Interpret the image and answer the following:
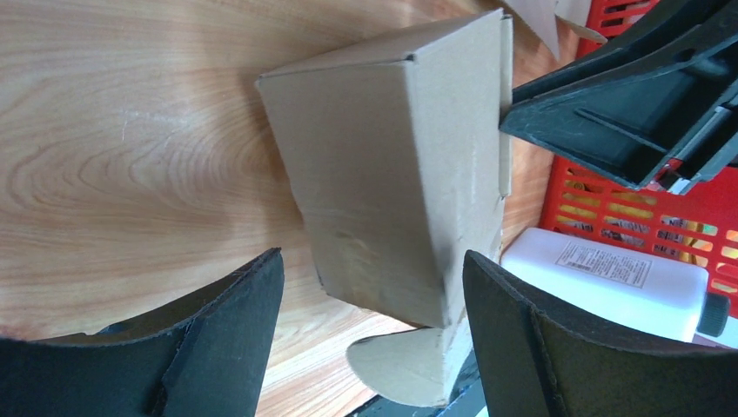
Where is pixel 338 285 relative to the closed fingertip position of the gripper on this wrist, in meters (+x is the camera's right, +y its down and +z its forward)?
(-0.015, 0.015, 0.019)

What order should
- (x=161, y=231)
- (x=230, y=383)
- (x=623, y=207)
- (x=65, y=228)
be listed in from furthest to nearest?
(x=623, y=207)
(x=161, y=231)
(x=65, y=228)
(x=230, y=383)

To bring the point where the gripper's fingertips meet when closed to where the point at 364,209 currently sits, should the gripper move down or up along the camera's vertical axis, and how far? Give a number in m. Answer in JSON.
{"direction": "up", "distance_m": 0.018}

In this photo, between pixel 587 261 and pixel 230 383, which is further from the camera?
pixel 587 261

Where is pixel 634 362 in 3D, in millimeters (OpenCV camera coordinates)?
(36, 21, 52)

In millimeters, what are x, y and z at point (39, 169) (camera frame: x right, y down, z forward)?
(-99, -12, 109)

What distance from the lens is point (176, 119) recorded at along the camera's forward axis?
0.134 m

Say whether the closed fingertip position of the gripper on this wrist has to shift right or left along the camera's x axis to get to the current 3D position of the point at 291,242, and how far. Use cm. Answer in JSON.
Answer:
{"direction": "left", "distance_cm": 4.0}

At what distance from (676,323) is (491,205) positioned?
0.227 m

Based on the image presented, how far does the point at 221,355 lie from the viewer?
8.9 centimetres

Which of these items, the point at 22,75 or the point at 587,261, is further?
the point at 587,261

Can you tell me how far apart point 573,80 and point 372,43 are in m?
0.114

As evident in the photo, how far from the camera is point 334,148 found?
132mm

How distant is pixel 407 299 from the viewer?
0.150 m

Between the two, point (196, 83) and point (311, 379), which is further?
point (311, 379)

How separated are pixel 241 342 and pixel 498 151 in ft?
0.512

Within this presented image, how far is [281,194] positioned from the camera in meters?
0.175

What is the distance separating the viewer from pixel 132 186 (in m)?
0.128

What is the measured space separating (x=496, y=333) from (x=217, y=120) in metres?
0.125

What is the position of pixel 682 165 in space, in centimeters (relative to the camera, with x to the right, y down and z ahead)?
(15.7, -2.4, 19.0)

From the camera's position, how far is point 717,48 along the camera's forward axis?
155mm

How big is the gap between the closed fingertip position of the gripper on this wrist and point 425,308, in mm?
30

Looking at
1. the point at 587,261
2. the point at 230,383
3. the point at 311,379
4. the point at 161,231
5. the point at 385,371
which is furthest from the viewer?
the point at 587,261

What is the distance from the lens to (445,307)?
146 millimetres

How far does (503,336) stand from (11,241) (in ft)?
0.470

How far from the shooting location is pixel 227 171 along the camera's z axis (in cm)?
15.3
